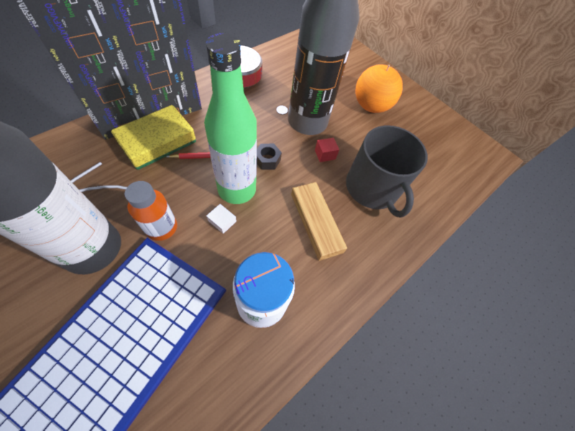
What depth would a depth sensor at the camera report for the mug at (x=392, y=158)? Reply in plain English. Answer: That's 481 mm.
The spot at (x=101, y=358) — depth? Reply in plain English. Answer: Somewhere near 322 mm.
how far is it the mug at (x=392, y=158) to the block at (x=318, y=221)
Reply in plain English. Answer: Estimated: 174 mm.
